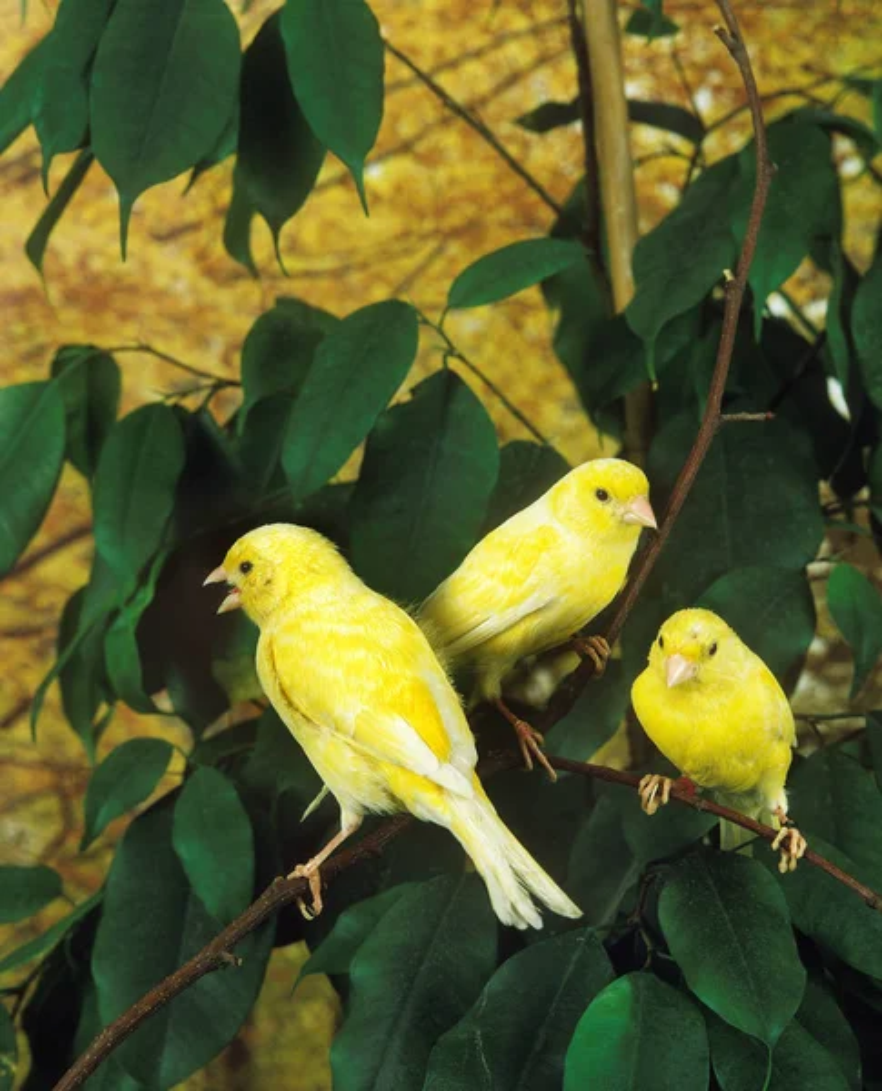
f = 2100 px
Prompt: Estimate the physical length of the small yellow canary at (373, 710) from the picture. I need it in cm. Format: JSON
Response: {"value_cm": 11.3}

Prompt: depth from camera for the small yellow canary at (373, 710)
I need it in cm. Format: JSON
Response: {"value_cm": 48.4}

